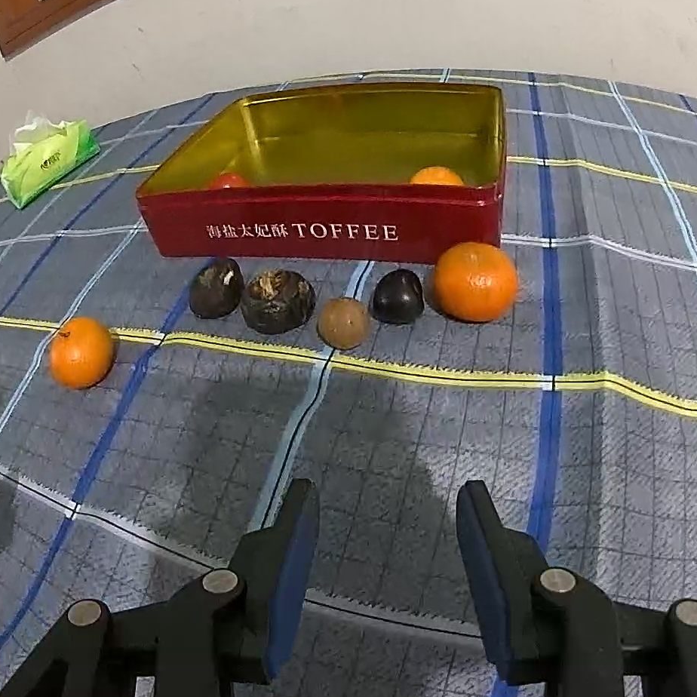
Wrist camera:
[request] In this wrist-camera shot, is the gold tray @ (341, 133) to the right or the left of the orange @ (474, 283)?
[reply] left
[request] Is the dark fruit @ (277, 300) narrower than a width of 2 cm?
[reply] no
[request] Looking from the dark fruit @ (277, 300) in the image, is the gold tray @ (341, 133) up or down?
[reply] up
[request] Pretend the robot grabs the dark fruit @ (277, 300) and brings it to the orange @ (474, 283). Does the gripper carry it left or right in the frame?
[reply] right
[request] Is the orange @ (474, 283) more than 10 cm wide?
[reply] no
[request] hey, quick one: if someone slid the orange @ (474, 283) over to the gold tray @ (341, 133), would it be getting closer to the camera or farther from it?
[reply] farther
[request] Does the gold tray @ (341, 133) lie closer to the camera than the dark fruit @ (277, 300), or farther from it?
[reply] farther
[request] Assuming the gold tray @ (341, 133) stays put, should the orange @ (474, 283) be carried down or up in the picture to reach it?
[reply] up
